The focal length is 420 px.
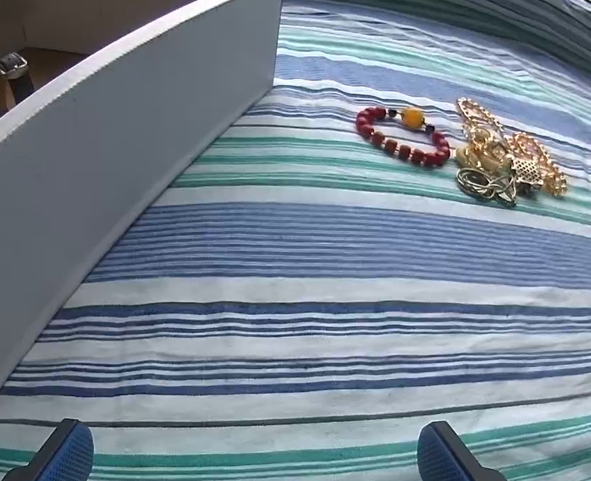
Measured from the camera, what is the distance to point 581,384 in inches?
7.85

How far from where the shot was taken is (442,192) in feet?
0.92

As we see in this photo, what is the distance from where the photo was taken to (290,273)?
21.7cm

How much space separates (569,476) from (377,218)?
0.19 m

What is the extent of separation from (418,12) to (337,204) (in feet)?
1.56

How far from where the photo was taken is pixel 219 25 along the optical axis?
216 millimetres

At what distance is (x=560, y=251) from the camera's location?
0.27 meters

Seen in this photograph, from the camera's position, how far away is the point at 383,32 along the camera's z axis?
46.6cm

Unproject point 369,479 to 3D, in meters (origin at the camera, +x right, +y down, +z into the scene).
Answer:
(0.034, 0.100, 0.154)

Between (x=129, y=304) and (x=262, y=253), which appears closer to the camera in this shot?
(x=129, y=304)

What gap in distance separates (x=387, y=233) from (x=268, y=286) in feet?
0.27

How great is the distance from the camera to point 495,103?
39.7cm

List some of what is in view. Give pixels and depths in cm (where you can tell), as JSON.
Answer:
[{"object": "striped bedspread", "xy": [324, 301], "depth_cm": 20.9}, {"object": "white cardboard box", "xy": [41, 187], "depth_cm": 14.3}, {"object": "dark strap watch", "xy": [9, 79], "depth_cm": 21.2}, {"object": "red bead bracelet", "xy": [401, 134]}]

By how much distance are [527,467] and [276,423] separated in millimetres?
134

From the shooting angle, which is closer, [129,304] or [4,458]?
[4,458]

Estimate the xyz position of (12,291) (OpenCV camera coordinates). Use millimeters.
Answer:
(-119, 17, 145)

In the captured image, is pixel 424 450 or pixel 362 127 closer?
pixel 424 450

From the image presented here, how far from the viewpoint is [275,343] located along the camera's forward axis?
19.0 centimetres
